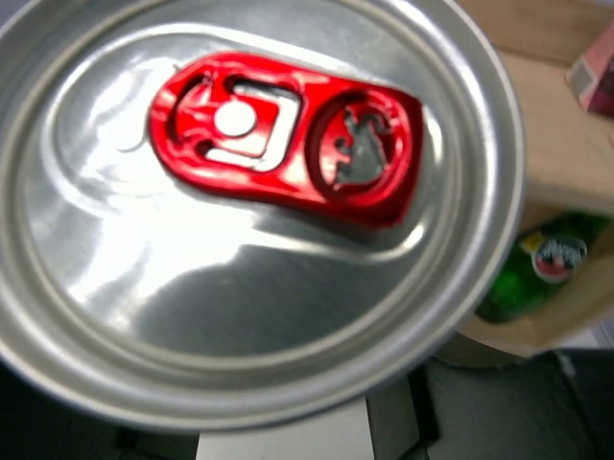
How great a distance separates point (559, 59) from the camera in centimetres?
34.5

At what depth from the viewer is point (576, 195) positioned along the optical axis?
235 mm

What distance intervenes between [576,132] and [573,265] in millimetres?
120

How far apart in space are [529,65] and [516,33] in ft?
0.103

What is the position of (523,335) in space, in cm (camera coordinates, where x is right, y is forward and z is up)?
(24.3, 41.5, -11.6)

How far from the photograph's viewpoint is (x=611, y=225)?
341 millimetres

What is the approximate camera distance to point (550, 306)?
39.4 cm

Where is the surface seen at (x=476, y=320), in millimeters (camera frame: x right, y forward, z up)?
(191, 417, -99)

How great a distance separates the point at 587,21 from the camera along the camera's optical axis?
32.5cm

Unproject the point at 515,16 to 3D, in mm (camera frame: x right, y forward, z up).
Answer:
(185, 327, 190)

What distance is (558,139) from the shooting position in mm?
265

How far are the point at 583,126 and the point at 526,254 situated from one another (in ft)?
0.386

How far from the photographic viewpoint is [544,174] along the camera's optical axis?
9.22 inches

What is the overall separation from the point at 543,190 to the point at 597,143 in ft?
0.273

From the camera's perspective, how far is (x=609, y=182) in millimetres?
242

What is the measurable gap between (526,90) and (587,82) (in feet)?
0.159

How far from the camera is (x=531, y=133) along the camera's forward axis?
0.861 ft

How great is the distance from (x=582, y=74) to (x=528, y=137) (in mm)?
112
